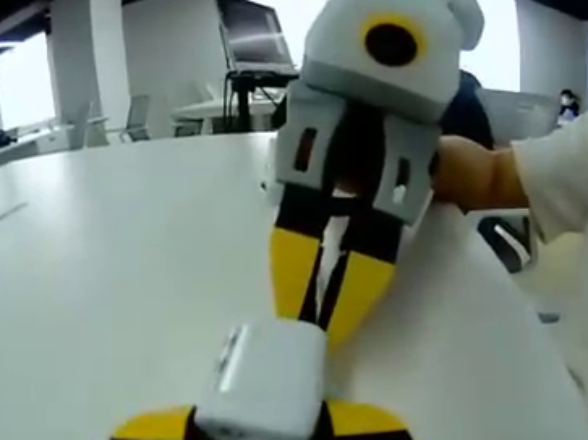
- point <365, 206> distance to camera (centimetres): 15.8
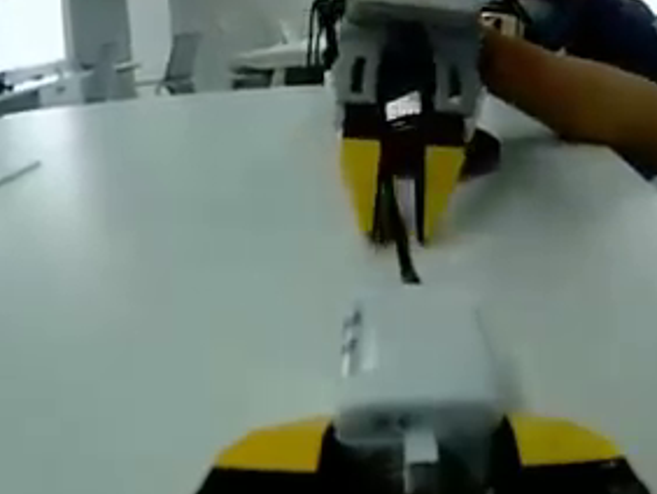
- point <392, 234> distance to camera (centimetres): 24.1
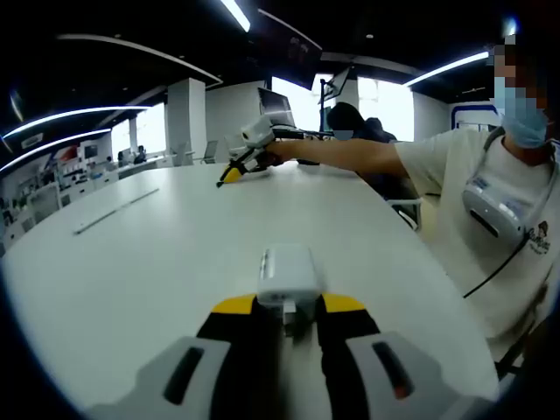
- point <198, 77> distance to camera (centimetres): 335.1
